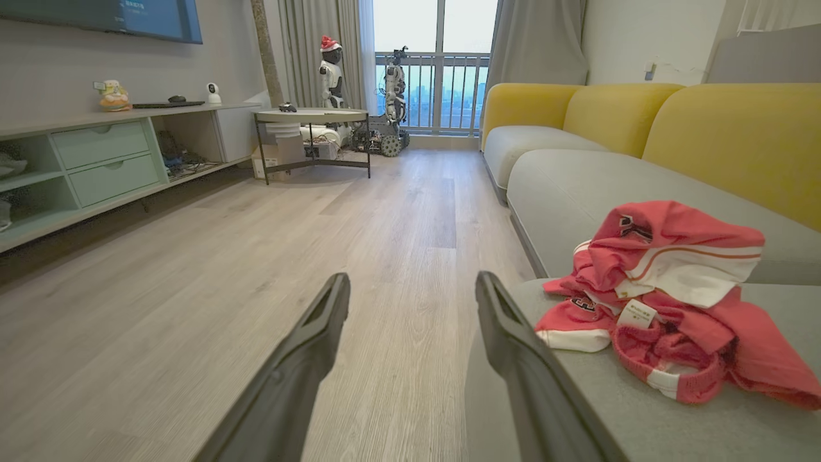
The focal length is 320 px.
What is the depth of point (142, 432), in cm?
61.9
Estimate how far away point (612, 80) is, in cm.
245.4
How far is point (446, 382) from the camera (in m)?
0.740
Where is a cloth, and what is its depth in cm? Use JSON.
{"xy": [665, 257], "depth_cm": 31.9}
